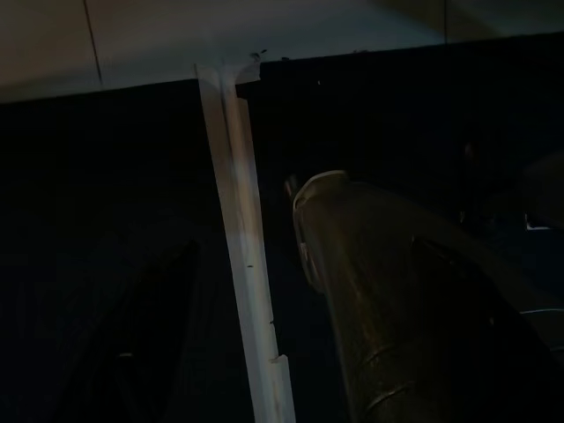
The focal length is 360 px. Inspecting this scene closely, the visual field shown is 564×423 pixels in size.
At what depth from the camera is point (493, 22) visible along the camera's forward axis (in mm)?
503

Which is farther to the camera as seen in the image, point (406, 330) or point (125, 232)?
point (125, 232)

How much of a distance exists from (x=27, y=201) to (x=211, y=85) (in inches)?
12.08

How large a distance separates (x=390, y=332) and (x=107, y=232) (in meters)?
0.497

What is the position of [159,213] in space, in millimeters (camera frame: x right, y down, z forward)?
(-178, 5, 513)

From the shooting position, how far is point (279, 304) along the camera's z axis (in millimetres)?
551

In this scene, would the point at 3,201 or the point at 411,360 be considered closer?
the point at 411,360

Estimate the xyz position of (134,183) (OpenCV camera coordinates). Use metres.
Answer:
(-0.211, -0.038, 0.503)

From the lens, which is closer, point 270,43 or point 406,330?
point 406,330

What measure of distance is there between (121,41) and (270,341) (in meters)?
0.476

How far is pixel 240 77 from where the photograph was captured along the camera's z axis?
485mm

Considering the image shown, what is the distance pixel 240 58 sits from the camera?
478mm

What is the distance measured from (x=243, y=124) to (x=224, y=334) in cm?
31.5

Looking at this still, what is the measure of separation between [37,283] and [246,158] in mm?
359

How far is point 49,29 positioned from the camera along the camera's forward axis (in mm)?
463

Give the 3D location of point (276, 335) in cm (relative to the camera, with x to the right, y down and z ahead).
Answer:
(-1.3, 19.6, 56.0)

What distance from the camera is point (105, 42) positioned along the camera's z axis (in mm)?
467

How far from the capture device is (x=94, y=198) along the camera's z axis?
505 millimetres

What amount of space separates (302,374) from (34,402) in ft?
1.397

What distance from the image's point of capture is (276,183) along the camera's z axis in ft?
1.695

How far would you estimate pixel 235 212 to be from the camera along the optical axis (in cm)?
52.4
